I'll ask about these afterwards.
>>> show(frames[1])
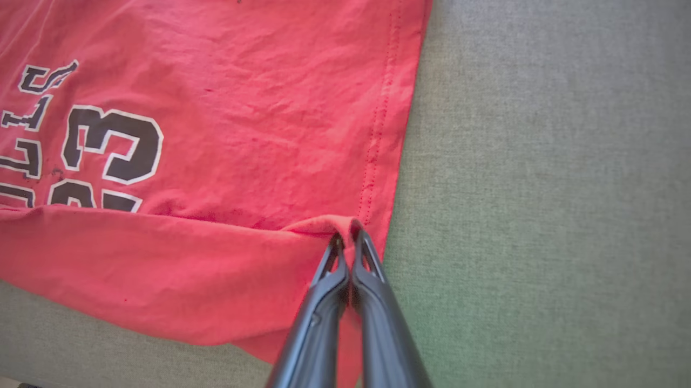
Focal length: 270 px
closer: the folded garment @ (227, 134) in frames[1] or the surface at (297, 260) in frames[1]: The surface at (297, 260) in frames[1]
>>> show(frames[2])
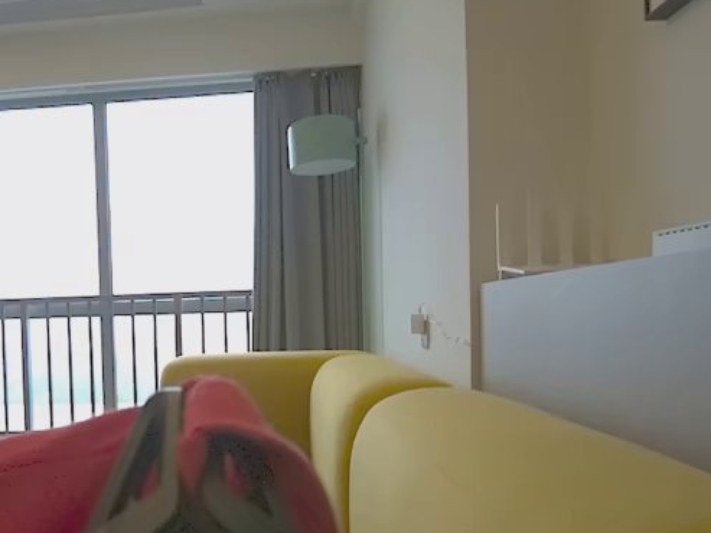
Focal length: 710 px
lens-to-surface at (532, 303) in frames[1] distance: 12.7 centimeters
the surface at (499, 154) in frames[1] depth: 13.7 centimeters
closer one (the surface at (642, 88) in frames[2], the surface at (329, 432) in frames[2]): The surface at (642, 88) in frames[2]
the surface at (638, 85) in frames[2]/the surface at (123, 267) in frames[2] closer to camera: The surface at (638, 85) in frames[2]
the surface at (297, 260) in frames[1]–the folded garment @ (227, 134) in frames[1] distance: 8.4 centimeters
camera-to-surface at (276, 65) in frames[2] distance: 378.6 centimeters
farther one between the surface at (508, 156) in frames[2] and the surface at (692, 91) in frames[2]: The surface at (508, 156) in frames[2]
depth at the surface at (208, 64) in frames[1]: 15.8 centimeters
